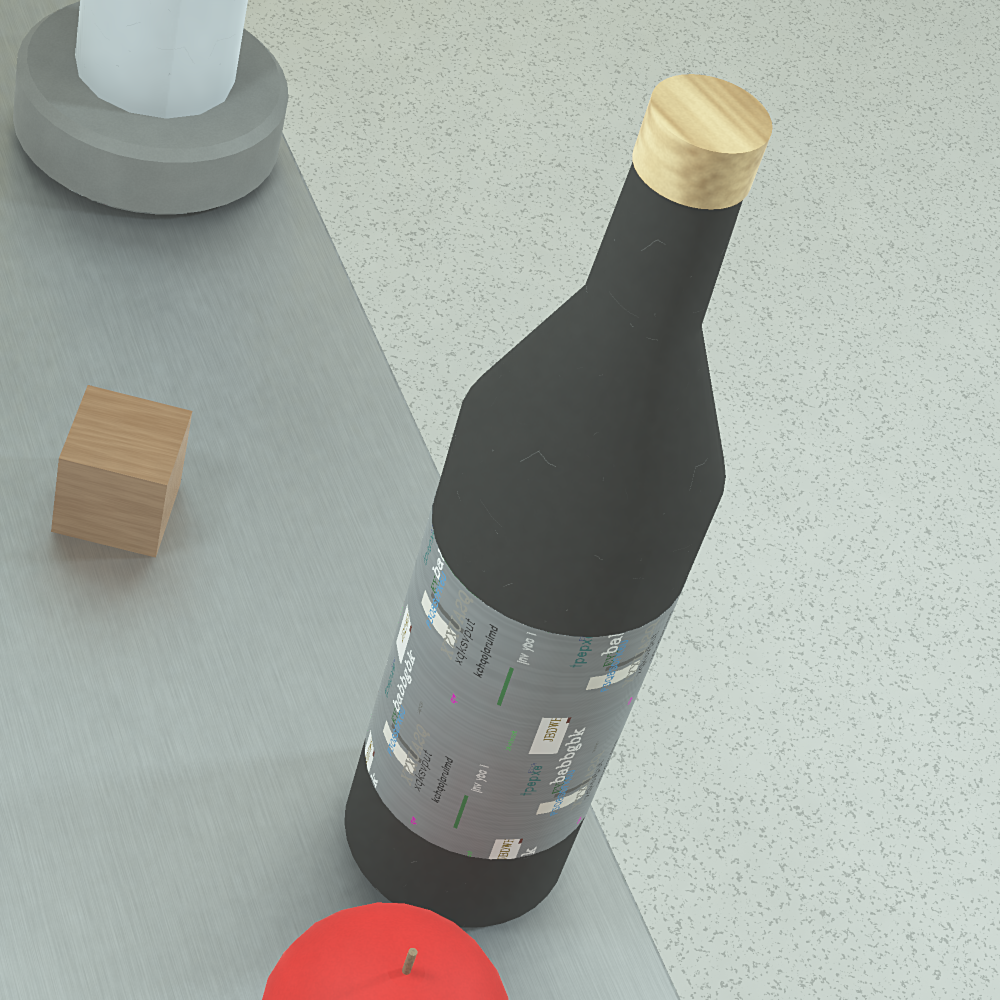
**Question:** farther from camera: the cube at [120, 471] than the bottle at [559, 541]? Return a boolean.
**Answer:** true

**Question:** For this image, determine the depth of point [209, 116]. Answer in cm. A rough figure will do. Just the number.
**Answer:** 90

**Question:** what is distance of point [152, 610] to the camera
Answer in cm. A rough figure will do. Just the number.
**Answer:** 77

**Question:** From where this photo was taken, how far away is point [743, 79], in cm? A rough figure will do. Just the number.
**Answer:** 225

**Question:** How much more distant from the viewpoint is point [805, 177] than point [156, 457], in cm? A rough figure will do. Just the number.
**Answer:** 140

**Question:** What's the distance to point [151, 816] from the camera position, in cm? A rough figure will do. Just the number.
**Answer:** 71

**Question:** Give the 3D distance separating the bottle at [559, 541] and the cube at [120, 471]. Answer in cm. A rough figure will do. Just the number.
**Answer:** 24

**Question:** Estimate depth: point [909, 34]. Answer in cm. A rough figure will do. Just the number.
**Answer:** 238

